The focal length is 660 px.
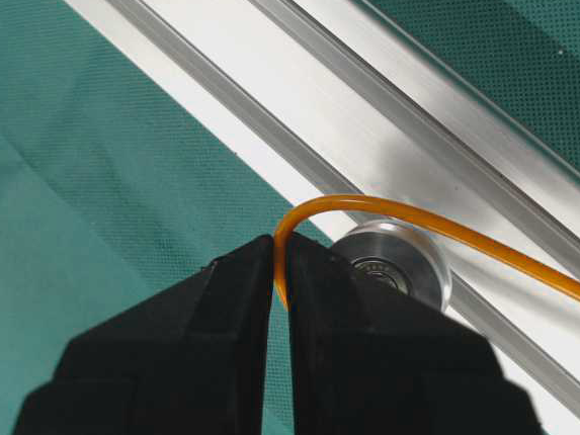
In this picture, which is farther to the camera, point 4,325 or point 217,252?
point 4,325

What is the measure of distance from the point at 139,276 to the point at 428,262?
0.500ft

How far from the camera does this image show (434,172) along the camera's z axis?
184mm

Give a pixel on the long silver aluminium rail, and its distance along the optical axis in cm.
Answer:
[294,113], 19.9 cm

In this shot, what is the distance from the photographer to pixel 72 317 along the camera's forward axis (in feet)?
0.96

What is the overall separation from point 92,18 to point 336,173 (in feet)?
0.32

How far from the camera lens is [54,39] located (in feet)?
0.85

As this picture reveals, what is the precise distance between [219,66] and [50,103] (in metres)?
0.10

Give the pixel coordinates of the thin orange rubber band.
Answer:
(364, 207)

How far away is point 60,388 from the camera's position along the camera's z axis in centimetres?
7.0

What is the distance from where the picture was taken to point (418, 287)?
153 mm

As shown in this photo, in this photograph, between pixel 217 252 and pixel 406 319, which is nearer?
pixel 406 319

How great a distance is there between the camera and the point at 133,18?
21.4cm

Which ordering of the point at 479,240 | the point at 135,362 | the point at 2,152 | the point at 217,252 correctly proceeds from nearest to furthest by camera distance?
the point at 135,362
the point at 479,240
the point at 217,252
the point at 2,152

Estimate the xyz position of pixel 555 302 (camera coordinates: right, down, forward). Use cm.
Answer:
(7.3, 2.3, 18.1)

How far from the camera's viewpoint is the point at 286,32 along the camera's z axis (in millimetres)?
193

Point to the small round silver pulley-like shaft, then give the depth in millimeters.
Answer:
(394,260), 154 millimeters

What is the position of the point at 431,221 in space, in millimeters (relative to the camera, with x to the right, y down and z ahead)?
(36, 1, 168)

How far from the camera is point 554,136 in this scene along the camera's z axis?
0.20m

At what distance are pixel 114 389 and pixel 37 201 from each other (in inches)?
9.20
